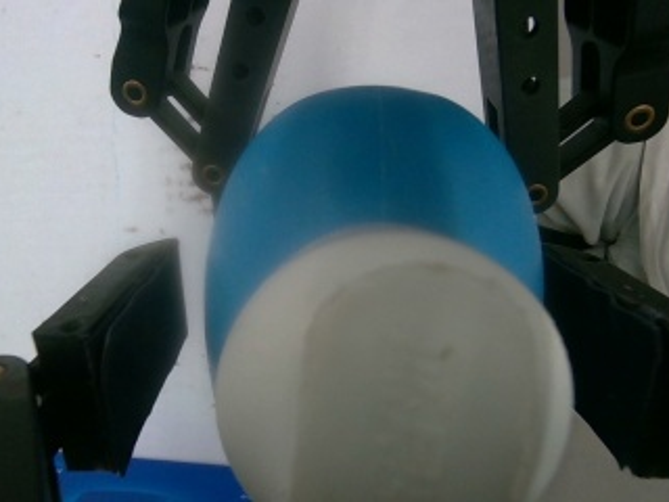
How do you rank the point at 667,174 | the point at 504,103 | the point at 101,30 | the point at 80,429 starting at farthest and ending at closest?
the point at 667,174 > the point at 101,30 > the point at 504,103 > the point at 80,429

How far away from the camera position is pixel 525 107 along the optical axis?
0.295ft

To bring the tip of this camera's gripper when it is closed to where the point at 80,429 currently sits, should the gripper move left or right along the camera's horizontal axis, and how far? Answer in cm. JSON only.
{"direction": "left", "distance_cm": 4.3}

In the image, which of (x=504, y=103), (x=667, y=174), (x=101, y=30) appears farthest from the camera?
(x=667, y=174)

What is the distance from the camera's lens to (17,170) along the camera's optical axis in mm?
319

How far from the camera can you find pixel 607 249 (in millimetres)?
498

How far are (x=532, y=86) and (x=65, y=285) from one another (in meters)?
0.34

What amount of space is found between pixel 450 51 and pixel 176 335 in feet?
0.94

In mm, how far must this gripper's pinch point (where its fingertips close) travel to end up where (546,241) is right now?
495

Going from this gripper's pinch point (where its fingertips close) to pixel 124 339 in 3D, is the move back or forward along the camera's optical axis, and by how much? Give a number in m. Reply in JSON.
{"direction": "back", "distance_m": 0.040}

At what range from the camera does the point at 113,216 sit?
12.70 inches

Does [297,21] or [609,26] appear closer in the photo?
[609,26]

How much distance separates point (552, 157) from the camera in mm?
97

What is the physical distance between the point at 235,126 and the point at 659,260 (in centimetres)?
44.6

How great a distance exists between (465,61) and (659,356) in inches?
11.34

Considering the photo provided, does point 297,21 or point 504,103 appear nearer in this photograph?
point 504,103

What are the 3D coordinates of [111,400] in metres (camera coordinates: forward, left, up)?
(0.070, 0.035, -0.024)

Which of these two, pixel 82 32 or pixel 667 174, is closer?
pixel 82 32

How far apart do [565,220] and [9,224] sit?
0.51 meters

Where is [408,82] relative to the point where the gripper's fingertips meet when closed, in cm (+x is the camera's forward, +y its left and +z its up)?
(19.9, -4.7, 12.2)

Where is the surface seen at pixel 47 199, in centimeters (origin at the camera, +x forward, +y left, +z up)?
(32.1, 21.2, 3.8)

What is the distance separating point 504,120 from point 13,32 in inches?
14.34

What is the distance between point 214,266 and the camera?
7.7cm

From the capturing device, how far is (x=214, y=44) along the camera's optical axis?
309 mm

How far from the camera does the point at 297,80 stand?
12.30 inches

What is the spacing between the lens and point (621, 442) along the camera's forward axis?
0.07m

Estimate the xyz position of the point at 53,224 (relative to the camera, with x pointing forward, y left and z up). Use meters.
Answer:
(0.323, 0.209, 0.019)
